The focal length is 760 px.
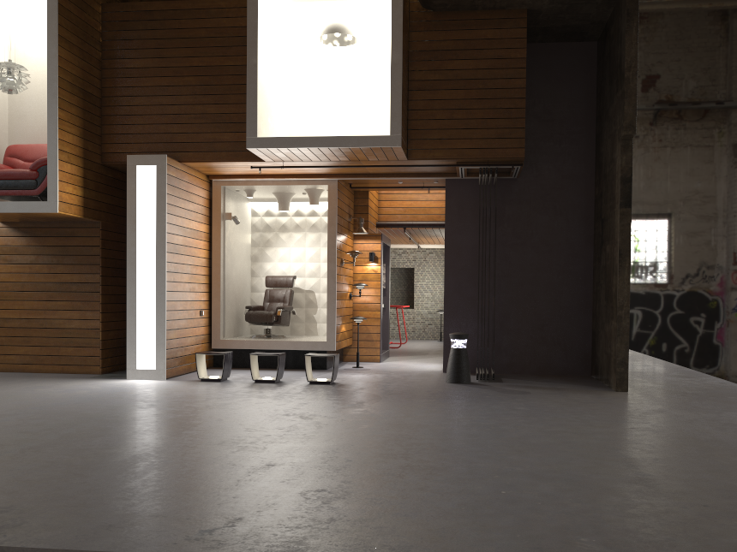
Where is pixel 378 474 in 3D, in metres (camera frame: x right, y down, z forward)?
(0.06, 1.30, 4.91)

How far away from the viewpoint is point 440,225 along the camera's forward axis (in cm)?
1452

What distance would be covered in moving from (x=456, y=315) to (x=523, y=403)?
3.54 metres

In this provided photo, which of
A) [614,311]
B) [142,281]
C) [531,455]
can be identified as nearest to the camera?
[531,455]

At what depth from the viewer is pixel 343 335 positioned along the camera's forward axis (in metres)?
12.6

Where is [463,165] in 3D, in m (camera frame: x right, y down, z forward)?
(1.30, -1.52, 10.52)

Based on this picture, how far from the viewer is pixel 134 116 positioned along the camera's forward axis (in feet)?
36.4

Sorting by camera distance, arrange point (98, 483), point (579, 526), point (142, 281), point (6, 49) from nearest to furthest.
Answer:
point (579, 526) < point (98, 483) < point (142, 281) < point (6, 49)

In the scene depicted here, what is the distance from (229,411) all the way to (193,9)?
6.24 metres

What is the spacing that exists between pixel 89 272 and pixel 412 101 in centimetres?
525

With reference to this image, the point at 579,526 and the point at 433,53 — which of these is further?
the point at 433,53

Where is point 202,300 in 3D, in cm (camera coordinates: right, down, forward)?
(-259, 39, 1193)

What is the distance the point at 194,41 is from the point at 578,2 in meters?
5.30

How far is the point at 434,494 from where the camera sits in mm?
4420

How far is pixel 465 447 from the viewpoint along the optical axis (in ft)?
19.2

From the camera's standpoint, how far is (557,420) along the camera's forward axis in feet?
23.6

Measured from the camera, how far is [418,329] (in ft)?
69.8

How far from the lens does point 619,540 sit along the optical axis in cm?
357

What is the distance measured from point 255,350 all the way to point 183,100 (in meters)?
3.98

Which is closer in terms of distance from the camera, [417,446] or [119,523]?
[119,523]

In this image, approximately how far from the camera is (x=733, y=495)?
175 inches

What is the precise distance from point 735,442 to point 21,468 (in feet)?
17.8
